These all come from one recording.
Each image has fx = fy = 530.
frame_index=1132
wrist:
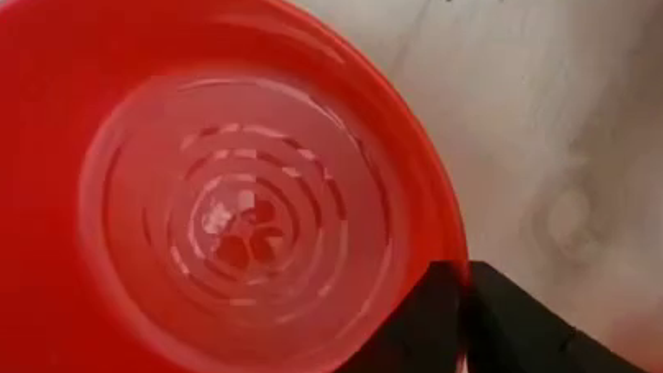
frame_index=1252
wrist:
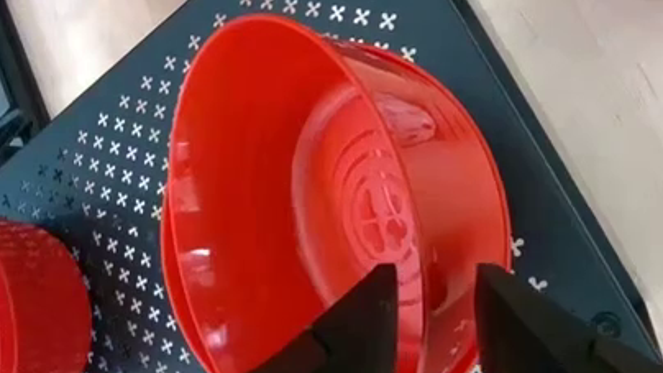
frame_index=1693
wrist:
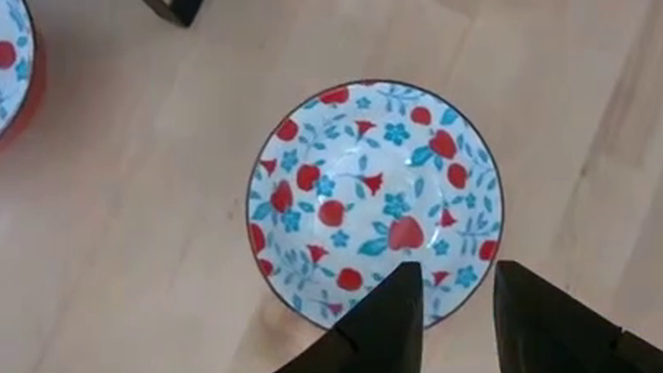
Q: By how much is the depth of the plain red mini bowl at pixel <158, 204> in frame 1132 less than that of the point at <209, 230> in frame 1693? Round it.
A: 16 cm
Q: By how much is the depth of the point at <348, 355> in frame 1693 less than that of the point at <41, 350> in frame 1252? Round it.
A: 18 cm
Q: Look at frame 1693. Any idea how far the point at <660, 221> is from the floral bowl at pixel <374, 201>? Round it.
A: 17 cm
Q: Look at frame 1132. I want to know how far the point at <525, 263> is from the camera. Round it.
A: 14 cm
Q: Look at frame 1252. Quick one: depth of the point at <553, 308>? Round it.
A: 8 cm
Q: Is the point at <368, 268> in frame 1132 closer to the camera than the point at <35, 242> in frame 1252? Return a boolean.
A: true
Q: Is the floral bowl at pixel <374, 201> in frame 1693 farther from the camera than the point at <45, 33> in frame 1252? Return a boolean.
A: false
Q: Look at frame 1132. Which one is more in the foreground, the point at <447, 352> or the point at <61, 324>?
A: the point at <447, 352>
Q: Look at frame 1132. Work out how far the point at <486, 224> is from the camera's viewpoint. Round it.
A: 14 cm
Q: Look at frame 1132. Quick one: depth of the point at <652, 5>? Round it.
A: 12 cm
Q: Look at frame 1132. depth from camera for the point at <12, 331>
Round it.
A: 13 cm
